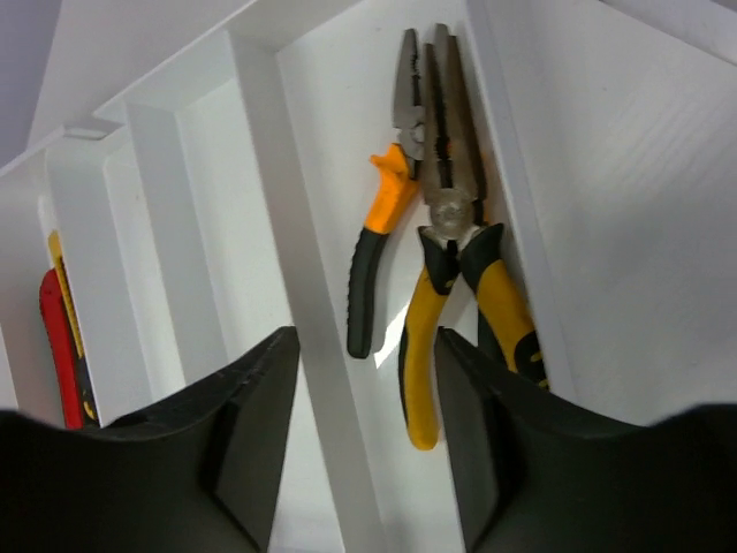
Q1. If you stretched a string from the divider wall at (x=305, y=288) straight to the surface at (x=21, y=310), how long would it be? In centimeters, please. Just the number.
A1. 25.9

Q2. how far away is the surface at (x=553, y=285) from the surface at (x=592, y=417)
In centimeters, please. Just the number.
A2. 10.4

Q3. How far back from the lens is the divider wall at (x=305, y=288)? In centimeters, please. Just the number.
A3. 20.8

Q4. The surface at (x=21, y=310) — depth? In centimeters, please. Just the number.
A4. 33.2

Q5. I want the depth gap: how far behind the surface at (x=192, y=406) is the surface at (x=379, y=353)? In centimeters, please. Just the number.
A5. 12.6

